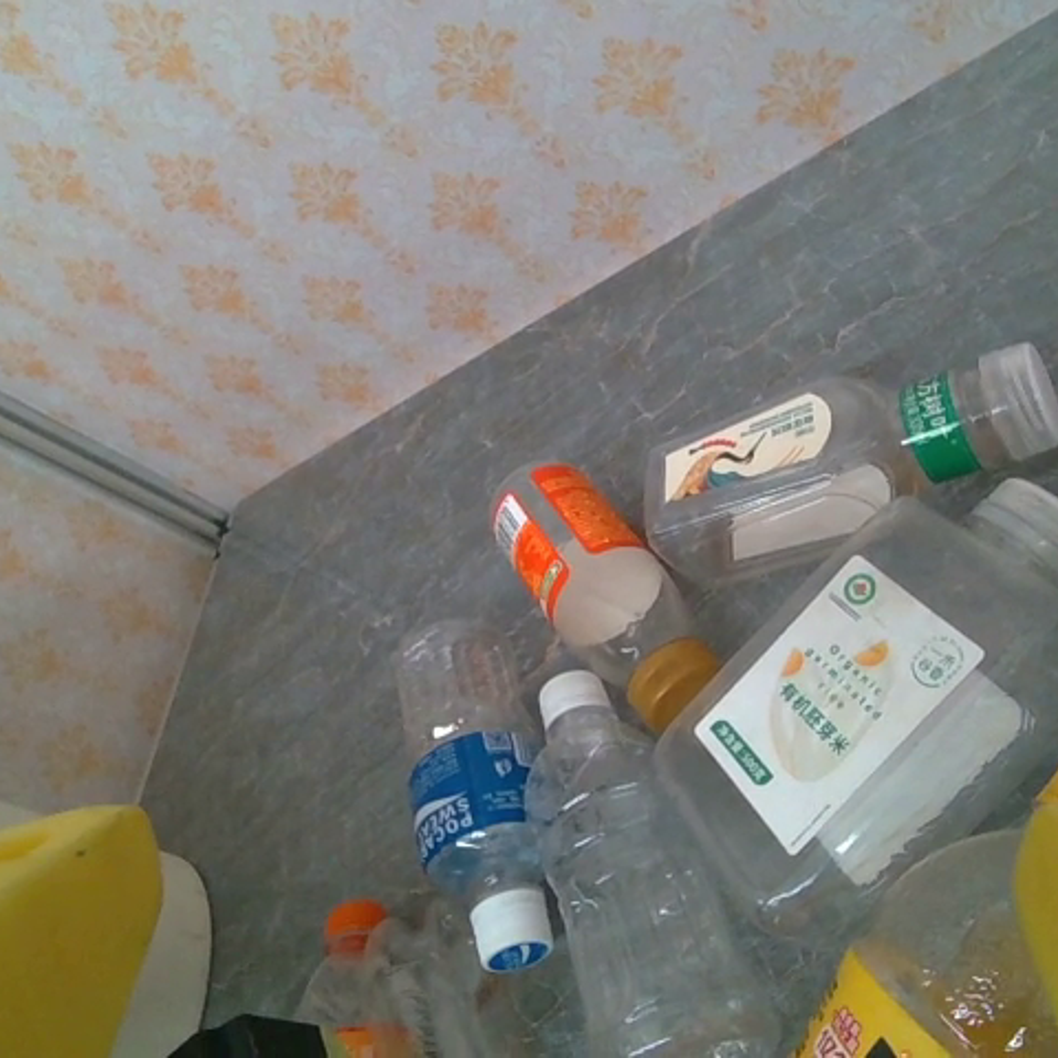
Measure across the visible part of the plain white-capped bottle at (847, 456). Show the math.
Physical size: about 16.1 cm
Edge pixels: (649, 536), (1049, 376)
Size in pixels = sqrt((1049 - 649)^2 + (536 - 376)^2) = 431 px
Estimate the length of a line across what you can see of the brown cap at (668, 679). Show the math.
Physical size: about 3.8 cm
Edge pixels: (637, 711), (704, 644)
Size in pixels = sqrt((704 - 637)^2 + (711 - 644)^2) = 95 px
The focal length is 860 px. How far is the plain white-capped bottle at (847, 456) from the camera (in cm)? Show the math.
Depth = focal length * physical size / size in pixels = 860 * 16.1 / 431 = 32.1 cm
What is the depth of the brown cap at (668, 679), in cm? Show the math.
Depth = focal length * physical size / size in pixels = 860 * 3.8 / 95 = 34.4 cm
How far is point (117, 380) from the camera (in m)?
0.747
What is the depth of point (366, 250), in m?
0.609
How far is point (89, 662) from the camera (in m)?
0.789
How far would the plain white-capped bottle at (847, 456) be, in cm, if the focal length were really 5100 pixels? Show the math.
Depth = focal length * physical size / size in pixels = 5100 * 16.1 / 431 = 190.5 cm
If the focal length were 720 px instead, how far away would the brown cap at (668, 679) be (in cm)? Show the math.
Depth = focal length * physical size / size in pixels = 720 * 3.8 / 95 = 28.8 cm
